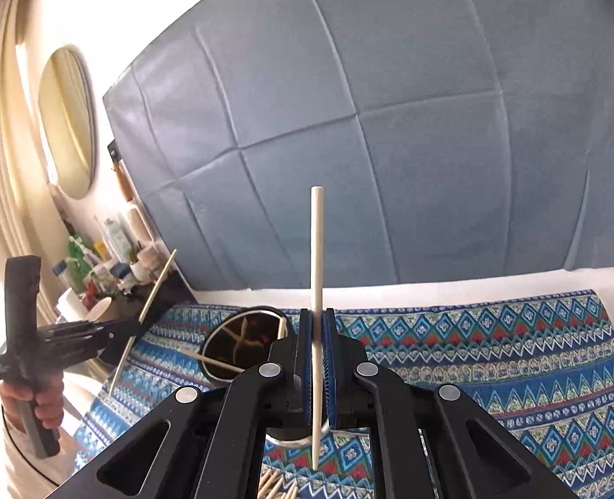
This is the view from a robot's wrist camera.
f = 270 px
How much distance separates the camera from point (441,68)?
roughly 10.1 in
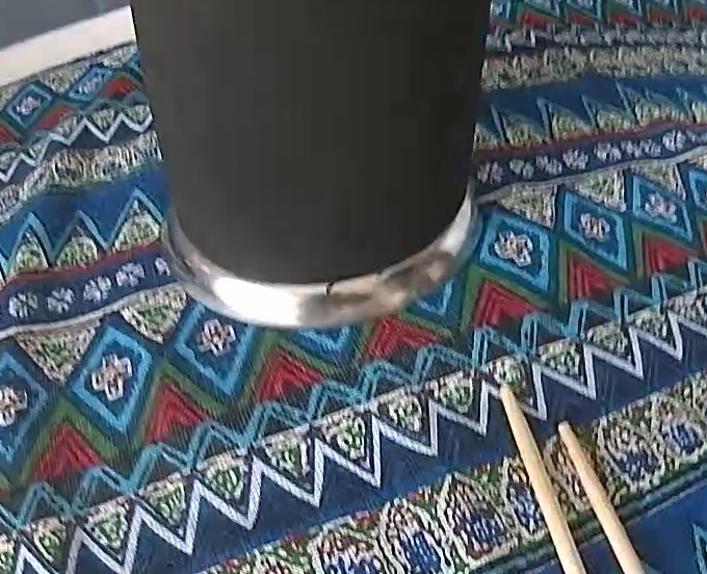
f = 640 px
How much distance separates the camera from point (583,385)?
roughly 7.3 in
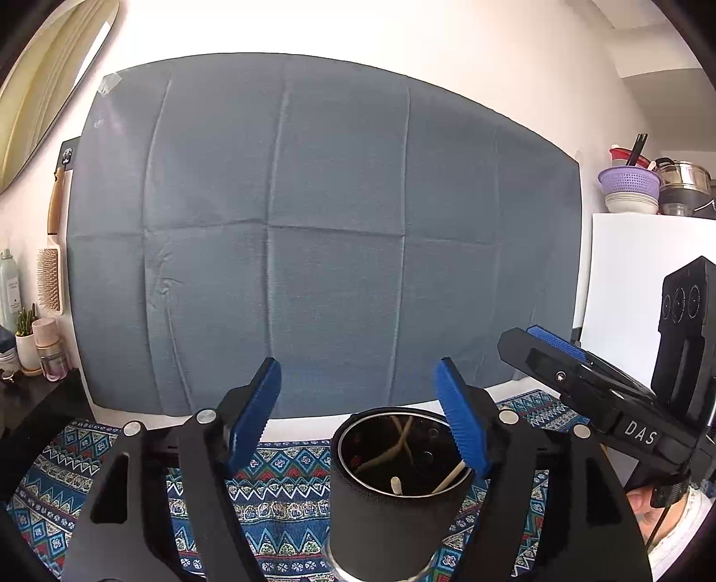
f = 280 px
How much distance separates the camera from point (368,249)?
roughly 16.0 in
